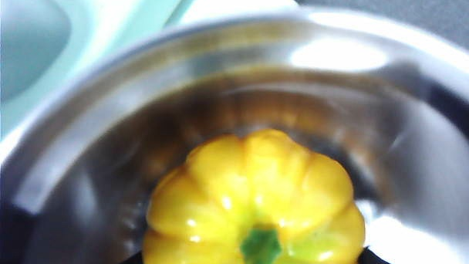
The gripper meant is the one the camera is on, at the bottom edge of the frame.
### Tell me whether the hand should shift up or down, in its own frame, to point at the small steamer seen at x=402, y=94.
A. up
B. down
A

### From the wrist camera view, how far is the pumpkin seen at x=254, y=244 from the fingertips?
2.6 centimetres

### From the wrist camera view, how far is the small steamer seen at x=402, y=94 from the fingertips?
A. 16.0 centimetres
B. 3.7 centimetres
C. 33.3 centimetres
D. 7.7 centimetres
D

